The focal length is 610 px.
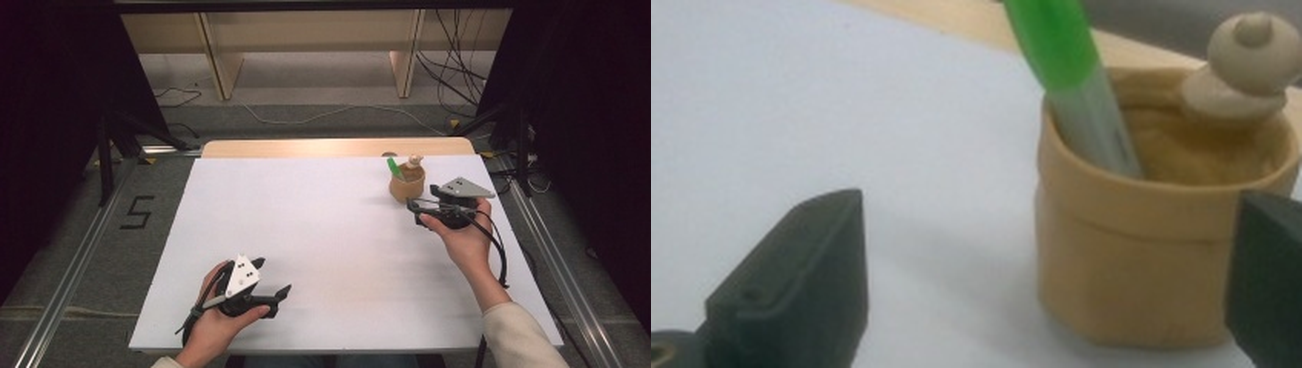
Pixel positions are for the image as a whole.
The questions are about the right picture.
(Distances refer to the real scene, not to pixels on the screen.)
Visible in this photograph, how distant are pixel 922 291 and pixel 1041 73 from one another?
98 mm

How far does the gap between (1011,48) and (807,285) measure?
0.347 meters

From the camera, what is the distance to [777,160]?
0.940ft

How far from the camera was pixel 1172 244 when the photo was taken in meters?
0.171

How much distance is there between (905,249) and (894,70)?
0.136 metres

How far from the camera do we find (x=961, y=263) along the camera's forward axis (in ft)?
0.796

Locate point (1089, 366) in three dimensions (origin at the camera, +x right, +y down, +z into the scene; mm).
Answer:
(39, 63, 208)

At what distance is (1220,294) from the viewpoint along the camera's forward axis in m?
0.187

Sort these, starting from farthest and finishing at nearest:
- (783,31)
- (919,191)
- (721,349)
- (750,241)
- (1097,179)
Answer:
1. (783,31)
2. (919,191)
3. (750,241)
4. (1097,179)
5. (721,349)

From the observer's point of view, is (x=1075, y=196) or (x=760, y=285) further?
(x=1075, y=196)

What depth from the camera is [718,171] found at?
0.280 metres

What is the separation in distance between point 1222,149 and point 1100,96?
5.3 cm

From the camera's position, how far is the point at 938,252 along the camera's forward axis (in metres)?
0.247

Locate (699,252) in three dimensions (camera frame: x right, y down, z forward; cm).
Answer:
(-11.0, 2.7, 24.4)

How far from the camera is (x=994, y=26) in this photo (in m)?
0.428

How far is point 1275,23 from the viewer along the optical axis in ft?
0.574

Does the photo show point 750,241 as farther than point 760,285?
Yes
